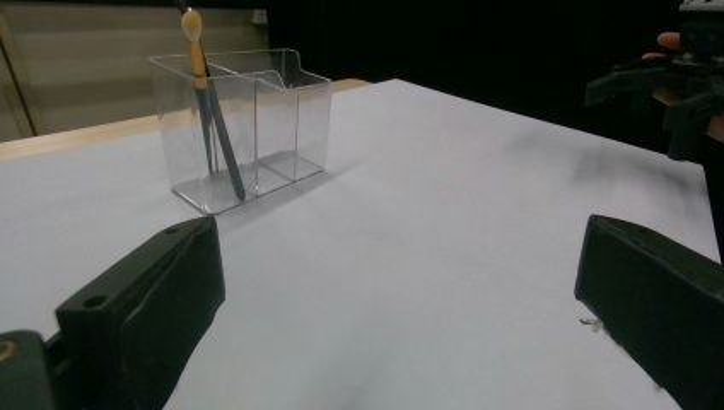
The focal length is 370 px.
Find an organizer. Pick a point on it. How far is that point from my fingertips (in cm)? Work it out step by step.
Where the fingertips would meet: at (394, 229), depth: about 11.4 cm
Organizer: at (234, 158), depth: about 26.5 cm
Ahead = object depth - fingertip depth = 26.5 - 11.4 = 15.1 cm
Right of the fingertips: about -10.1 cm
Down from the fingertips: about -4.1 cm
Straight-line distance = sqrt(ahead^2 + right^2 + down^2) = sqrt(15.1^2 + (-10.1)^2 + (-4.1)^2) = 18.6 cm
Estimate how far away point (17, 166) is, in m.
0.298
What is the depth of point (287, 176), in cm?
31.9
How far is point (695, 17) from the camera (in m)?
0.361
